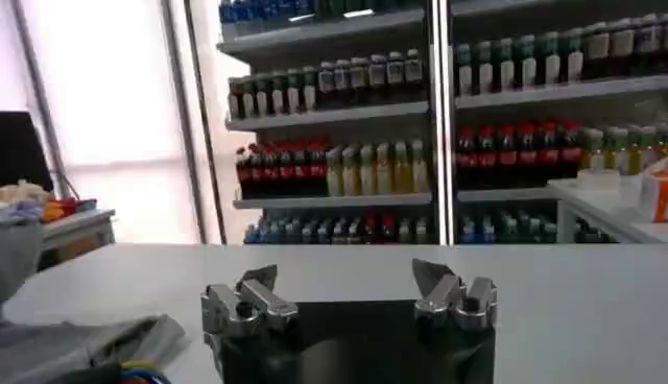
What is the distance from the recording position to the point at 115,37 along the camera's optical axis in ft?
7.554

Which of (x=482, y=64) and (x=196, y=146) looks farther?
(x=196, y=146)

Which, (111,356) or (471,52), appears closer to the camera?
(111,356)

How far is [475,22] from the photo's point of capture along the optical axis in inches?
54.12

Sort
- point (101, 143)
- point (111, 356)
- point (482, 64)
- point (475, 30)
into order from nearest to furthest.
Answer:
point (111, 356), point (482, 64), point (475, 30), point (101, 143)

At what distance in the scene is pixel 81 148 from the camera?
8.564 feet

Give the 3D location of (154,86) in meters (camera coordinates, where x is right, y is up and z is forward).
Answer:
(-1.235, 0.760, 2.316)

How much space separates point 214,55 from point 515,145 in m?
1.740

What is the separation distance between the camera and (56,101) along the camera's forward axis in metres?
2.568

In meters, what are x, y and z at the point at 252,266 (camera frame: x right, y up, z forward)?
(-0.163, -0.128, 0.655)

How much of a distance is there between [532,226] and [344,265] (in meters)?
0.997

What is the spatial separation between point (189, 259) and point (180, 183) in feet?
6.268

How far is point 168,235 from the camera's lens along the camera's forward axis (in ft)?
8.454

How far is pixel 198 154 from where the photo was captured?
2.336 meters

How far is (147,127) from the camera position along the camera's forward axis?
7.905 ft

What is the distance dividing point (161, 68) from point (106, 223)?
134.1 centimetres

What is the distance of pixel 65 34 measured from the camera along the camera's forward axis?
2.405 m

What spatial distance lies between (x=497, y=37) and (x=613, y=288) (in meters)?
1.327

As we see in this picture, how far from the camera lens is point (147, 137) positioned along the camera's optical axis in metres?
2.428

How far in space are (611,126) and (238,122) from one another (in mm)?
1472

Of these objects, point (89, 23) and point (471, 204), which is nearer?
point (471, 204)

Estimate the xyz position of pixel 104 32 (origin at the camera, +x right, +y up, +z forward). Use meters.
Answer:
(-1.580, 1.123, 2.317)

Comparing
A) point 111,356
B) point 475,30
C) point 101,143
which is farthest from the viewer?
point 101,143
